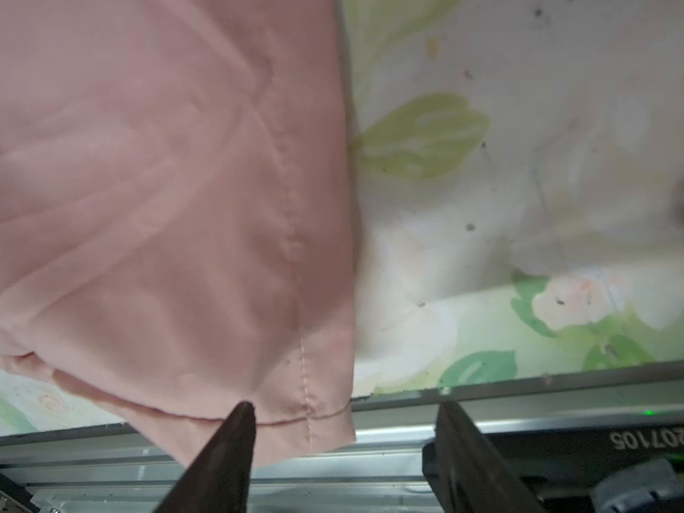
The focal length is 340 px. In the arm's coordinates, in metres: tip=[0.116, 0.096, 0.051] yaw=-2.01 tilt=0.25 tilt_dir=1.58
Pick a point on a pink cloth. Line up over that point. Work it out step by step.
Pink cloth: pixel (108, 230)
Spot straight below the gripper: (367, 304)
Offset right in the image ≈ -0.084 m
Offset up in the image ≈ 0.031 m
Image right, in the arm's axes = (cos(yaw), sin(yaw)) = (cos(-2.01), sin(-2.01)) = (-0.425, -0.905)
Image up, in the arm's axes = (-sin(yaw), cos(yaw)) = (0.905, -0.425)
Move = offset right * image right + offset up * image up = -0.084 * (-0.425, -0.905) + 0.031 * (0.905, -0.425) = (0.064, 0.063) m
Goal = tip + move = (0.116, 0.096) + (0.064, 0.063) = (0.180, 0.159) m
Distance to move = sqrt(0.064^2 + 0.063^2) = 0.090 m
Lined up already (within 0.02 m)? 0.090 >= 0.02, so no
